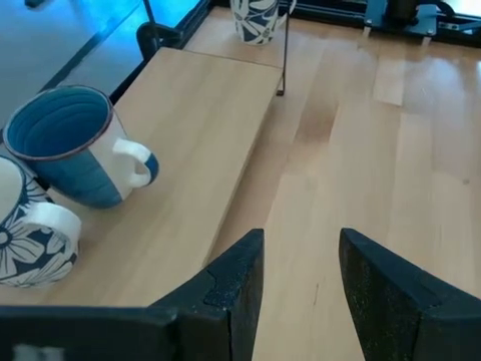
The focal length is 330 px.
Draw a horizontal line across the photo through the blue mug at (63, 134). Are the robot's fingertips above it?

No.

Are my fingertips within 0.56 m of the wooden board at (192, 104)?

Yes.

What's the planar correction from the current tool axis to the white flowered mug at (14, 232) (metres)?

0.19 m left; 0.05 m down.

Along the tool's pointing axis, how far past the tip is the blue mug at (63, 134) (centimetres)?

About 21 cm.

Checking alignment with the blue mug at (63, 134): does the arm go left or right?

Left.

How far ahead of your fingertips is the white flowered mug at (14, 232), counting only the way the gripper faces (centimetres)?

About 10 cm.

